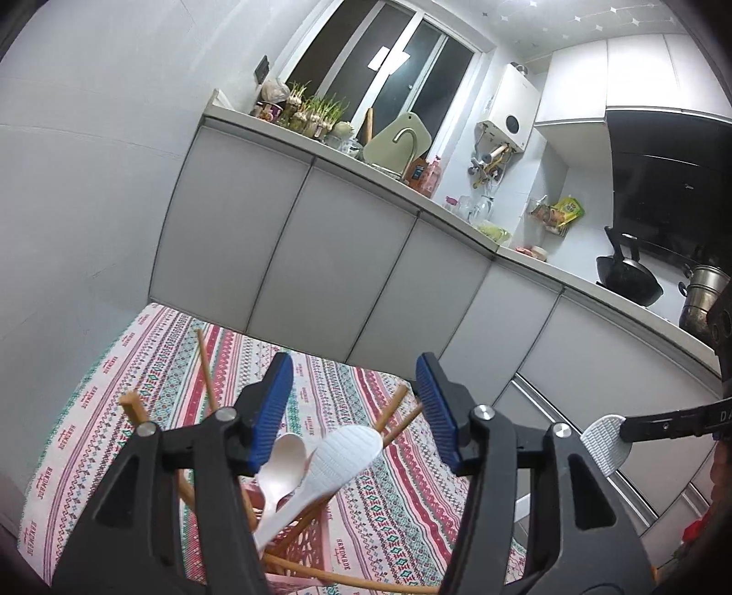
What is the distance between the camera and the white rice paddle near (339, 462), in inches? Roughly 3.9 inches.
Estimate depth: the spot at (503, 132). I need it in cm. It's roughly 122.1 centimetres from the lens.
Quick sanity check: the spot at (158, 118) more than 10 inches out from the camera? yes
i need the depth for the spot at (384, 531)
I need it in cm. It's 23.3 centimetres away.
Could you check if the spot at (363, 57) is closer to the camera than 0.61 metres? no
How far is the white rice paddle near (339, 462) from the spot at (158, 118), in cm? roughly 68.8 centimetres
